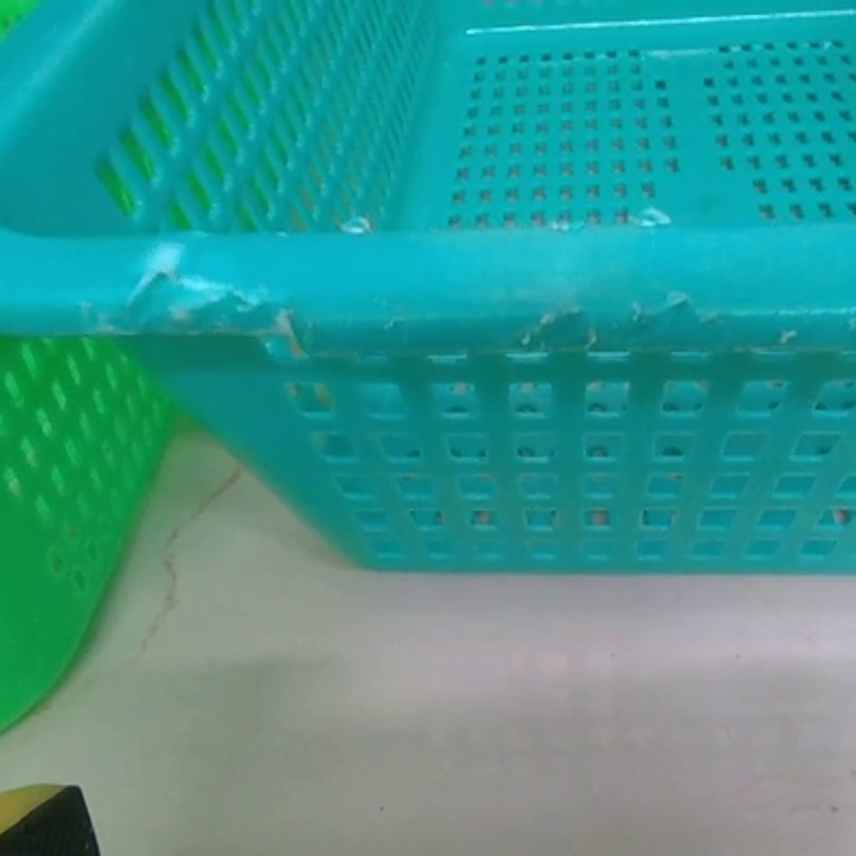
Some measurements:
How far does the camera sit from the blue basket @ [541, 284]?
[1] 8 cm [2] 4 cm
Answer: [1] 8 cm
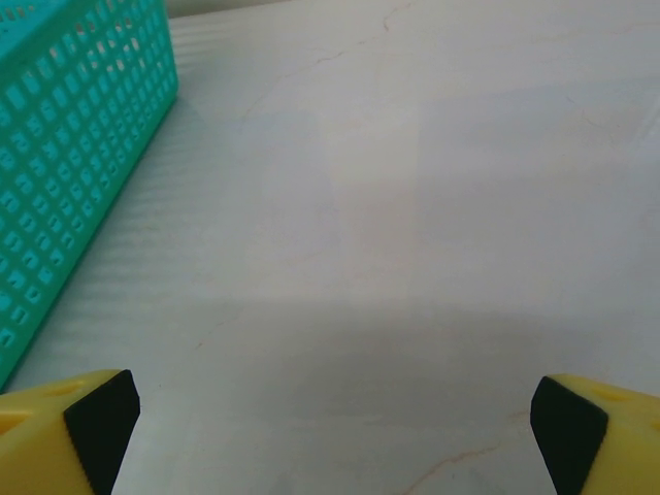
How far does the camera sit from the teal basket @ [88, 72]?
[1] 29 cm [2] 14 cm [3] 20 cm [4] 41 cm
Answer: [3] 20 cm
